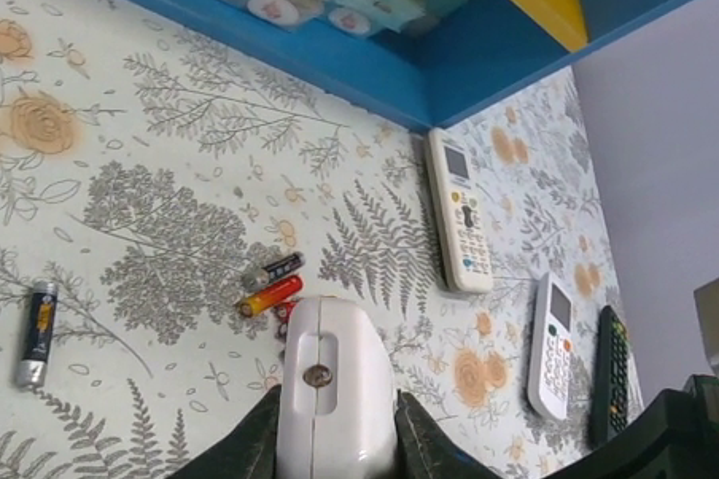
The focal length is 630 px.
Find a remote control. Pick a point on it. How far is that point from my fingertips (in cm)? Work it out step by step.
Where the fingertips would meet: pixel (344, 404), depth ≈ 14.9 cm
Remote control: pixel (455, 204), depth ≈ 47.6 cm
Ahead = object depth - fingertip depth = 47.6 - 14.9 = 32.7 cm
Right of the fingertips ≈ 8.2 cm
Down from the fingertips ≈ -11.3 cm
Total distance = √(ahead² + right² + down²) = √(32.7² + 8.2² + (-11.3)²) = 35.6 cm
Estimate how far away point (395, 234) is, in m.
0.449
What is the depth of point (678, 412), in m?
0.229
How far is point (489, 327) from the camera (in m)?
0.517
